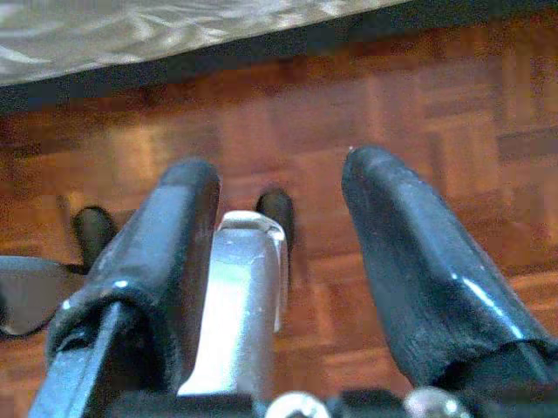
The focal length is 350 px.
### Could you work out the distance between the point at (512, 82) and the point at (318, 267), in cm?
51.9

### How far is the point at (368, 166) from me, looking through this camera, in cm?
8.3

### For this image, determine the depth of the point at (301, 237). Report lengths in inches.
27.0

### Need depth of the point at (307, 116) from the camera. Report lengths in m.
0.660

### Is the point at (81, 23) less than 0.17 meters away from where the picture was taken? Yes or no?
no

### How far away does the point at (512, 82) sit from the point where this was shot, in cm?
66.8

